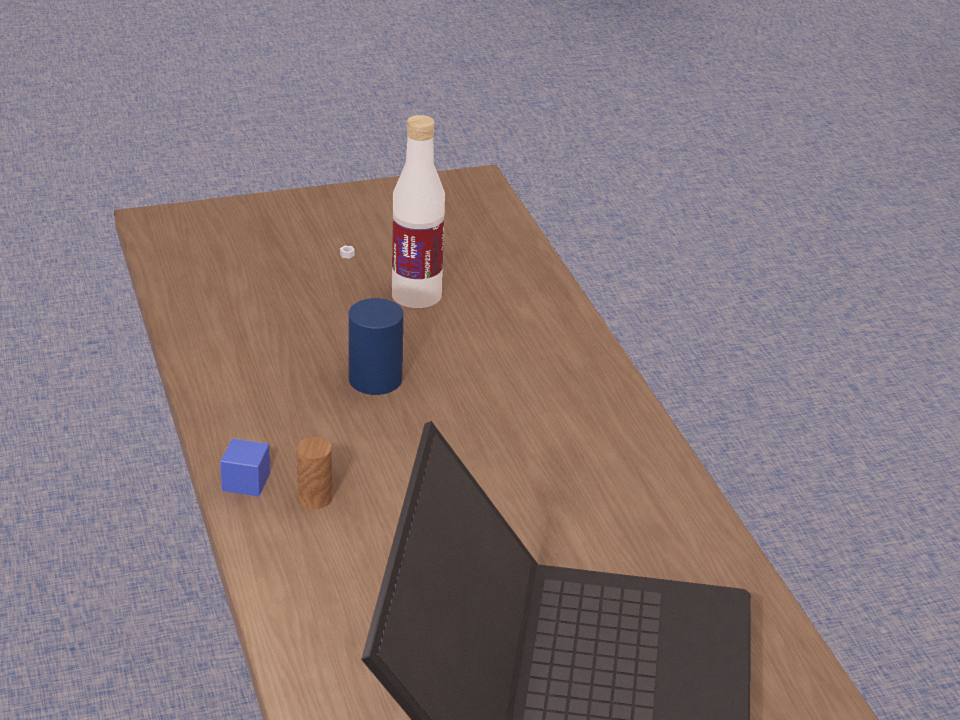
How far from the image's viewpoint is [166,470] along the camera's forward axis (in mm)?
2924

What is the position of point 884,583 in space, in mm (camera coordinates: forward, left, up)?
(2761, -646, -357)

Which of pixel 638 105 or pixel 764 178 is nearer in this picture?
pixel 764 178

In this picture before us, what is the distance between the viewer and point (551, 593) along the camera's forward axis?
5.360ft

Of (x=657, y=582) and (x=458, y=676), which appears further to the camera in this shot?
(x=657, y=582)

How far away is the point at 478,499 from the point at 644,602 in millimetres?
185

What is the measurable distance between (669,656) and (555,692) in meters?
0.117

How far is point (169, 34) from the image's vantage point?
436.9cm

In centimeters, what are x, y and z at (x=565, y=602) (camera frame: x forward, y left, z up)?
(162.3, -8.0, -22.8)

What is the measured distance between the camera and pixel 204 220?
7.226ft

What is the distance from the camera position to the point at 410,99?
13.519ft

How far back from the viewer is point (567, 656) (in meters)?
1.564

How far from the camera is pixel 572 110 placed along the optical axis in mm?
4107

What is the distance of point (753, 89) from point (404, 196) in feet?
7.989

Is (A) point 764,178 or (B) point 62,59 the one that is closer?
(A) point 764,178

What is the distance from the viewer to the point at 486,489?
5.832 ft

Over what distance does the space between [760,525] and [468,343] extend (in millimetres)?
1036
